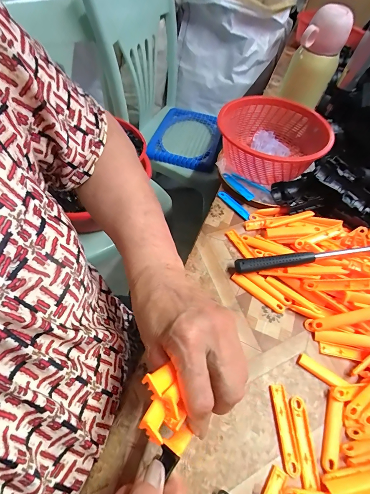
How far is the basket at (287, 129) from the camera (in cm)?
47.2
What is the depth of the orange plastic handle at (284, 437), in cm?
27.2
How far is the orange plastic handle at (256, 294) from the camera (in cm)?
35.5
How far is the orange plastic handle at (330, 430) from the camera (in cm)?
27.5
